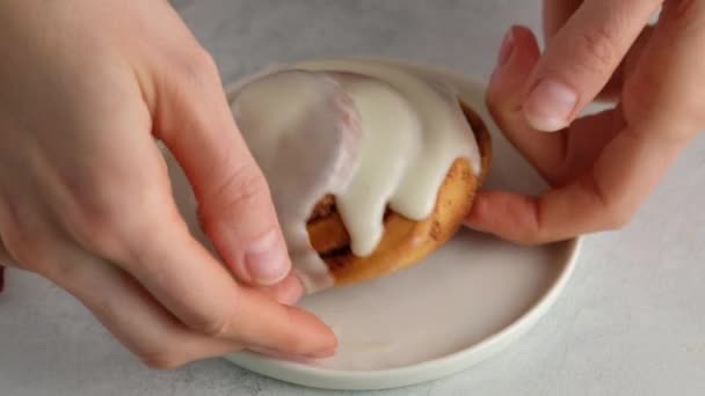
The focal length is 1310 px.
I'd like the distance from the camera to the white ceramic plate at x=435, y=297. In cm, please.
approx. 46.0 cm
